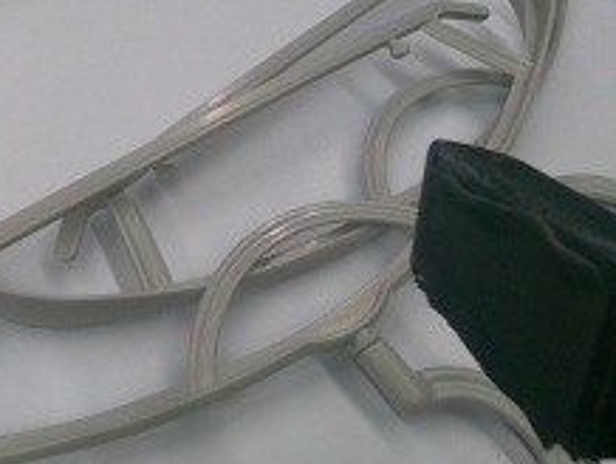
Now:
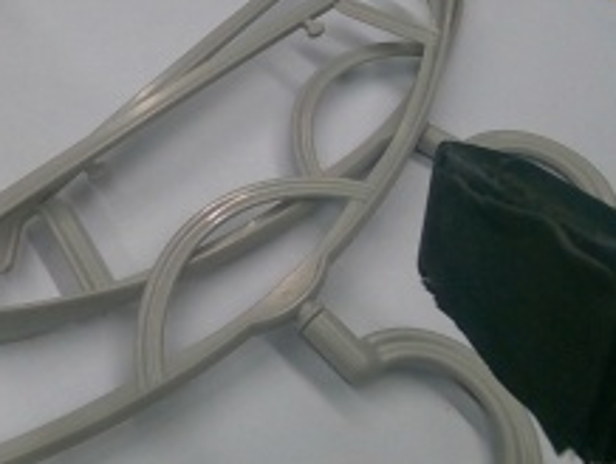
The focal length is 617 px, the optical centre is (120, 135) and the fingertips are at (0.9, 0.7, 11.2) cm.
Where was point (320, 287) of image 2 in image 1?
[379, 315]
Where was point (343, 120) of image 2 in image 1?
[418, 145]
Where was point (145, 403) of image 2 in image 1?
[194, 406]
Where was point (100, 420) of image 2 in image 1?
[148, 417]
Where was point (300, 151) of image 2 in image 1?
[372, 173]
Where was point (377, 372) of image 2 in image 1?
[429, 407]
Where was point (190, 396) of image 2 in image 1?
[238, 405]
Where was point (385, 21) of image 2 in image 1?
[474, 47]
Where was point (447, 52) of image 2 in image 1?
[538, 85]
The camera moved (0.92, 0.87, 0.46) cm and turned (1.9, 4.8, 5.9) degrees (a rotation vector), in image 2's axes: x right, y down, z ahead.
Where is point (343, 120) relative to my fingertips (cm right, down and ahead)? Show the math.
In image 1: (418, 145)
Lens distortion: small
Without the rotation = (418, 145) rotated by (-1.9, -4.8, -5.9) degrees = (357, 138)
Disparity in y = 138 − 120 = 18 px
Pixels from centre = 138 − 135 = 3 px
Depth = (focal length × move down − pixels from centre × move ahead) ÷ disparity = (617 × 0.87 − 3 × 0.46) ÷ 18 = (536.79 − 1.38) ÷ 18 = 535.41 ÷ 18 = 29.7 cm
Right of the camera = (x − centre x) × depth ÷ focal length = (343 − 120) × 29.7 ÷ 617 = 10.7 cm
Down from the camera = (y − centre y) × depth ÷ focal length = (120 − 135) × 29.7 ÷ 617 = -0.7 cm
Offset = (right, down, depth) − fingertips = (10.7, -0.7, 29.7) − (0.9, 0.7, 11.2) = (9.8, -1.4, 18.5) cm
Between the fingers? no
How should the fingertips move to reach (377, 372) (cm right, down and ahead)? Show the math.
In image 1: (429, 407)
Lens distortion: small, but the shift is too small to rely on once the turn is undone
Depth ≈ 20.2 cm
Right of the camera = (x − centre x) × depth ÷ focal length = (377 − 120) × 20.2 ÷ 617 = 8.4 cm
Down from the camera = (y − centre y) × depth ÷ focal length = (372 − 135) × 20.2 ÷ 617 = 7.8 cm
Offset = (right, down, depth) − fingertips = (8.4, 7.8, 20.2) − (0.9, 0.7, 11.2) = (7.5, 7.1, 9.0) cm
Between the fingers? no
